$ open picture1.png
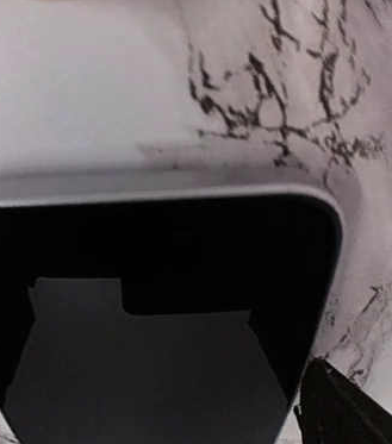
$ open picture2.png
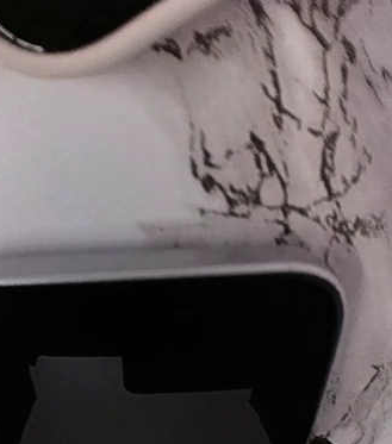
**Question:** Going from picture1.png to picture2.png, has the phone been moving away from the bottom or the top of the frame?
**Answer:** the top

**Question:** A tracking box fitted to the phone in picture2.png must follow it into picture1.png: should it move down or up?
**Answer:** up

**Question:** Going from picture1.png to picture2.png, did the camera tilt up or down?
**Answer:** up

